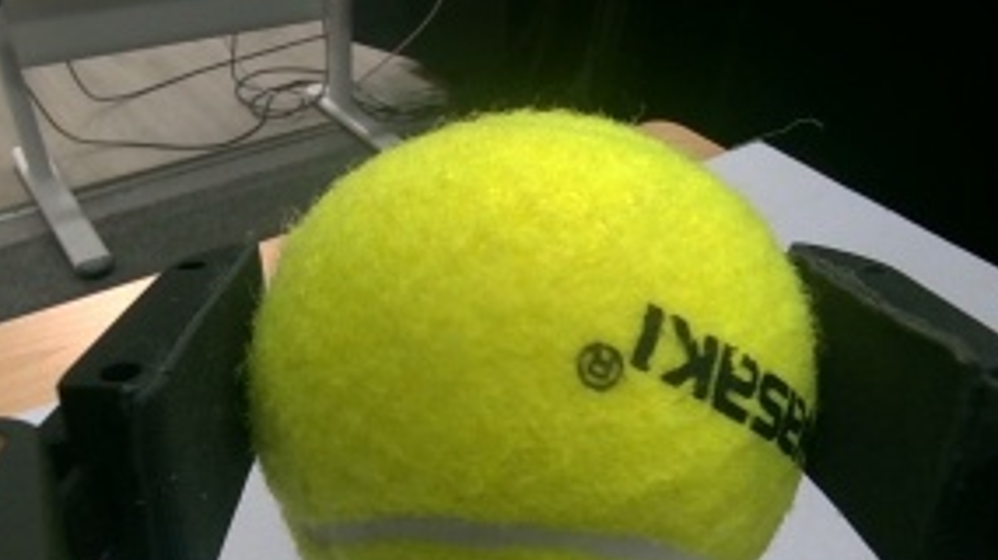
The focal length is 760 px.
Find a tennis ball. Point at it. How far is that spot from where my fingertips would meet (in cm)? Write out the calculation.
Where the fingertips would meet: pixel (506, 328), depth: about 10.8 cm
Tennis ball: pixel (530, 355), depth: about 7.8 cm
Ahead = object depth - fingertip depth = 7.8 - 10.8 = -3.0 cm
Right of the fingertips: about 0.1 cm
Down from the fingertips: about 0.4 cm
Distance = sqrt(ahead^2 + right^2 + down^2) = sqrt((-3.0)^2 + 0.1^2 + 0.4^2) = 3.0 cm
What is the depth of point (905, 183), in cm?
121.6
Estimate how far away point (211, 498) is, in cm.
9.0
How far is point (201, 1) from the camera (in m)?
1.679
